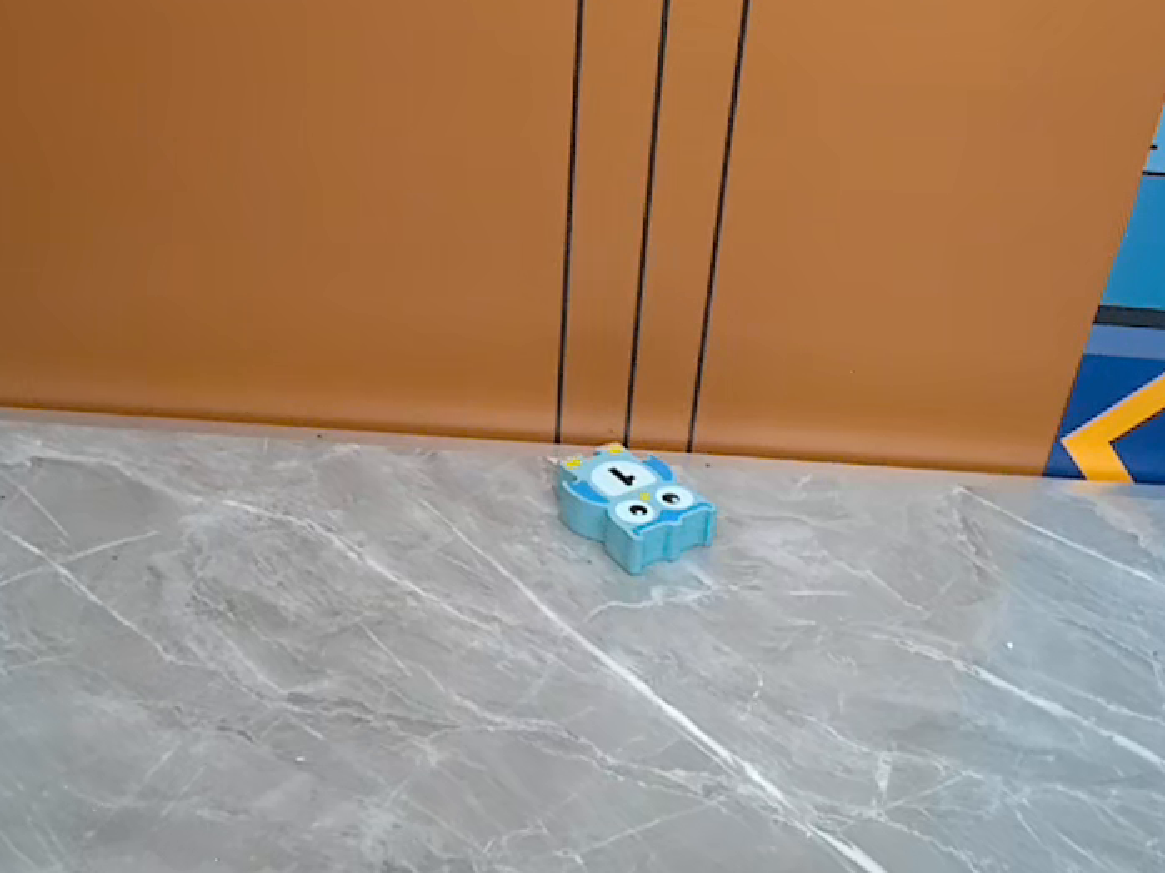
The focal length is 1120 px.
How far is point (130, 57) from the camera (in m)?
0.490
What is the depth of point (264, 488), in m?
0.502
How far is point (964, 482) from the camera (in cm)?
57.5
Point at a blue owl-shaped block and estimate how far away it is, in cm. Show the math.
Position in the image: (619, 495)
Edges: (565, 457), (690, 549)
Size in the image = sqrt((690 - 565)**2 + (549 - 457)**2) = 155 px
Real size ~ 7.2 cm
Distance = focal length * real size / size in the image = 1120 * 7.2 / 155 = 52.0 cm
